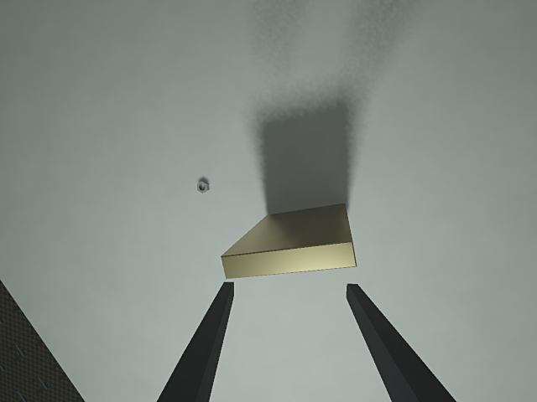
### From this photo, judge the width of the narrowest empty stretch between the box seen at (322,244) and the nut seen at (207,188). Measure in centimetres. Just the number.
8

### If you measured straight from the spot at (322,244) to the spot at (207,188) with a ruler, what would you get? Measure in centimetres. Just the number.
19

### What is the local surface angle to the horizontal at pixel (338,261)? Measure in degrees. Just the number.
0

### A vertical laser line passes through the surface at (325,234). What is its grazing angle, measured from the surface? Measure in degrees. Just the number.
0

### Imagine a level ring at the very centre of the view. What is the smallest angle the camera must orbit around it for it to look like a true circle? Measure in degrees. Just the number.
17

